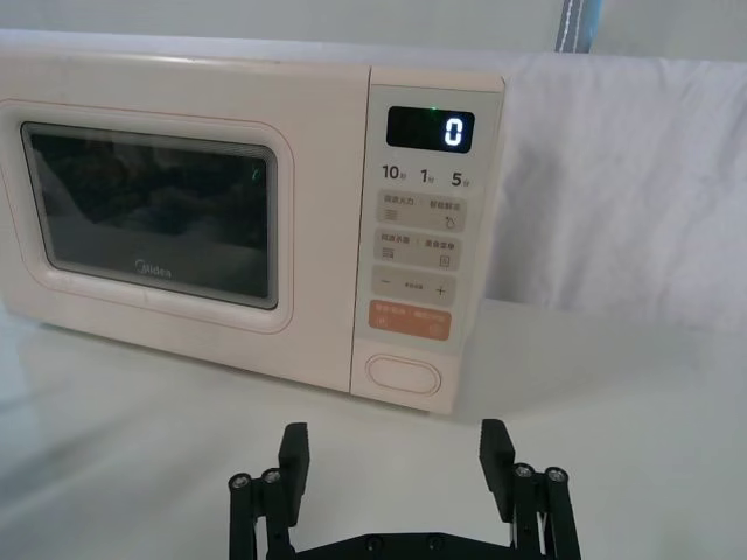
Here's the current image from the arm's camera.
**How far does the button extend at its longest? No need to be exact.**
2 inches

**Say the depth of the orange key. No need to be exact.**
13 inches

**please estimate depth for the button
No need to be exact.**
14 inches

